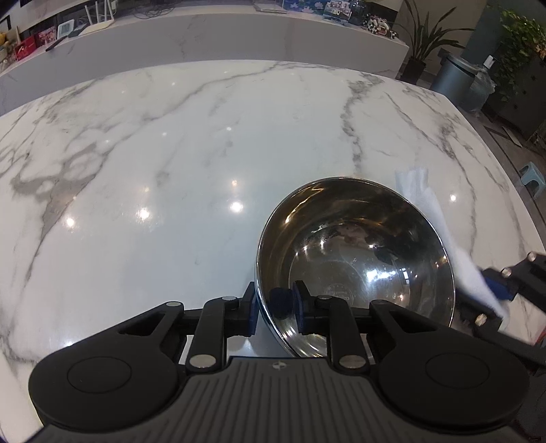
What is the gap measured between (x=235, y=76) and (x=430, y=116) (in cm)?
36.9

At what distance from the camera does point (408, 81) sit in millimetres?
1396

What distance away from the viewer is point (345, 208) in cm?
17.0

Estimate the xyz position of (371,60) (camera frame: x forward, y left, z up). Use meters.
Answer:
(1.208, -0.557, 0.998)

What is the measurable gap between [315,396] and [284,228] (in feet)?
0.369

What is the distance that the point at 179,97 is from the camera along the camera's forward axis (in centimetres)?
29.5

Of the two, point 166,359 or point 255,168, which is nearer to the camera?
point 166,359

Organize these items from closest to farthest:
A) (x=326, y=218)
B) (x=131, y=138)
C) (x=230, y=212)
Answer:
(x=326, y=218)
(x=230, y=212)
(x=131, y=138)

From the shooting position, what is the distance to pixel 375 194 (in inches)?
6.43

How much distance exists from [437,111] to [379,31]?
3.819 ft

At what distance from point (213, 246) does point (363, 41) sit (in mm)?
1496

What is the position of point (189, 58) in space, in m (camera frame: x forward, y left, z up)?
(1.061, 0.462, 0.883)

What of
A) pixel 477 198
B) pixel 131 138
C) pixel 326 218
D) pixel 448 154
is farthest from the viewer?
pixel 448 154

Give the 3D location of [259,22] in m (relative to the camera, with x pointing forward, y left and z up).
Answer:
(0.966, 0.090, 1.022)

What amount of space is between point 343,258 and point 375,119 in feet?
0.879

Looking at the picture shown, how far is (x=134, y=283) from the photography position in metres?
0.172

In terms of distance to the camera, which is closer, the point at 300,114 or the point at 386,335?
the point at 386,335

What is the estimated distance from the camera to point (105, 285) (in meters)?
0.165

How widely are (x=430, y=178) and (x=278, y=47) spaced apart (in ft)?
4.007

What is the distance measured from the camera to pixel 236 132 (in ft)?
0.890

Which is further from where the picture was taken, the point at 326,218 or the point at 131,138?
the point at 131,138

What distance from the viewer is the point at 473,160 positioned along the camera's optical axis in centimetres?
35.3

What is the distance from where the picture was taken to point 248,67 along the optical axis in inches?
14.23
